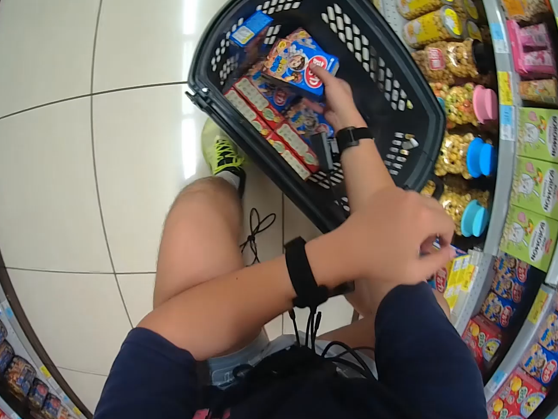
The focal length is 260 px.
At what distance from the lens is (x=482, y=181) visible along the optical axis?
2.101 ft

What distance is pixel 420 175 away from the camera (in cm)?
49.4

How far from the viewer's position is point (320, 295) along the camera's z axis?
0.786 feet

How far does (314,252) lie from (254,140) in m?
0.213

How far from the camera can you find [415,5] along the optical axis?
0.555 meters

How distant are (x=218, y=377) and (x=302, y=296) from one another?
0.234 meters

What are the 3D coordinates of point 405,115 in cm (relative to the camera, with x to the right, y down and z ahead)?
(29.9, -21.2, 53.5)

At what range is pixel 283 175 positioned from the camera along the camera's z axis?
410 mm

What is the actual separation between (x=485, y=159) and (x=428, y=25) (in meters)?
0.419

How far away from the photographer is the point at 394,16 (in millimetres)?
638

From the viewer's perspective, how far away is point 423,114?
1.583 ft

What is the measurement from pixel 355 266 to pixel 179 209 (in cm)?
22.6

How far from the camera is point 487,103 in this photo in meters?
0.435

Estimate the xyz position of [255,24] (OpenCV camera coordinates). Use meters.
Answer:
(-0.039, -0.332, 0.388)

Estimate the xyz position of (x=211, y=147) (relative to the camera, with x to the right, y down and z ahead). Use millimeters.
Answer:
(-188, -169, 697)

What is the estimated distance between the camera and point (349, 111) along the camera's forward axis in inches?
16.19
